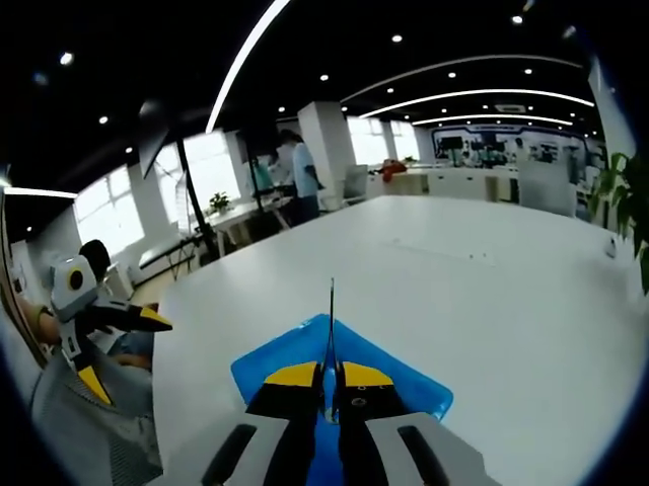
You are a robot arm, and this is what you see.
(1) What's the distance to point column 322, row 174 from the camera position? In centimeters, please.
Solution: approx. 383.0 centimeters
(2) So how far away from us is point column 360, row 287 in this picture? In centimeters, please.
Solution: approx. 36.8 centimeters
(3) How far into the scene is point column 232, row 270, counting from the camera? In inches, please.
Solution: approx. 22.3 inches
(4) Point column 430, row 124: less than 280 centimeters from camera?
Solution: no
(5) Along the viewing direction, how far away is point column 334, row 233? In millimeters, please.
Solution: approx. 678 millimeters
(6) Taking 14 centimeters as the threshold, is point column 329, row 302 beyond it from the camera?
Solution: yes
